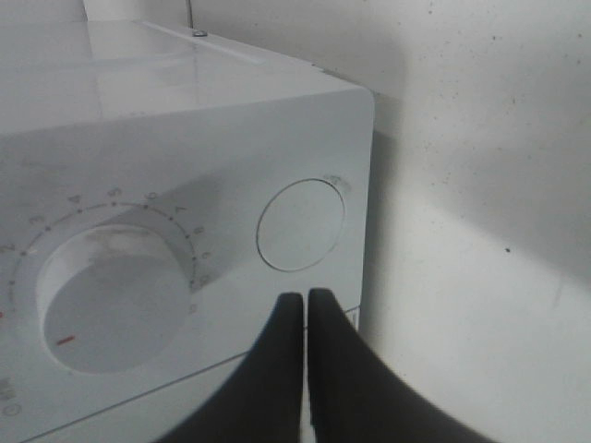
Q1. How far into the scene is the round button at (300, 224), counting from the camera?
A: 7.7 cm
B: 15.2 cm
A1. B

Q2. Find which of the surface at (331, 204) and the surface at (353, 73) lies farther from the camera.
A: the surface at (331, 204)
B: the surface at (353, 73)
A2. B

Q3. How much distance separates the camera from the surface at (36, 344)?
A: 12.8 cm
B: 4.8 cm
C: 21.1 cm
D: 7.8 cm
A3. A

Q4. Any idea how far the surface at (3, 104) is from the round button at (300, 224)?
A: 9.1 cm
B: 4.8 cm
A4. A

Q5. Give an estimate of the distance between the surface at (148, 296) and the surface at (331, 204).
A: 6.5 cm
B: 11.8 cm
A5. A

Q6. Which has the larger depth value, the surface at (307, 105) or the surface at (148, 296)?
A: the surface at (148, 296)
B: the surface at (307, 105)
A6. B

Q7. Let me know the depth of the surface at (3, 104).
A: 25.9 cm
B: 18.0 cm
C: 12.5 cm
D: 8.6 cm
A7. C

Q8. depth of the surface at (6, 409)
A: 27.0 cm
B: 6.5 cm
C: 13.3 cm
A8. C

